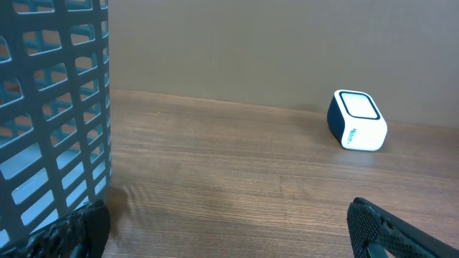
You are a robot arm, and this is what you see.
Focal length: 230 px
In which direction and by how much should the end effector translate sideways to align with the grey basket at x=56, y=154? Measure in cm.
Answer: From here, 13.2 cm to the left.
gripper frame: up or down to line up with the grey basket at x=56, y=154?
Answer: It's down in the gripper's frame.
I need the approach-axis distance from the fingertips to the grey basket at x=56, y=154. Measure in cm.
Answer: Close to 7.9 cm.
